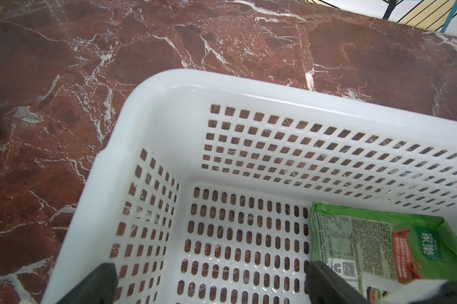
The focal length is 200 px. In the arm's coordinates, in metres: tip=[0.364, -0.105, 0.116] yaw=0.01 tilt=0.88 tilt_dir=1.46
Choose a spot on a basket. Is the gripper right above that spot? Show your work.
Basket: at (218, 161)
Where the gripper would land: (195, 259)
Gap right in the picture ≈ 0.016 m
Gap up in the picture ≈ 0.076 m
Picture right, in the arm's axes = (cos(yaw), sin(yaw)) = (cos(0.01), sin(0.01)) = (1.000, 0.010)
Picture up, in the arm's axes = (-sin(yaw), cos(yaw)) = (-0.010, 1.000)
Move = gap right × picture right + gap up × picture up = 0.016 × (1.000, 0.010) + 0.076 × (-0.010, 1.000) = (0.015, 0.076) m
New position = tip + move = (0.364, -0.105) + (0.015, 0.076) = (0.379, -0.029) m
Length of the move = √(0.015² + 0.076²) = 0.077 m
Lined up (within 0.02 m)? 0.077 ≥ 0.02, so no
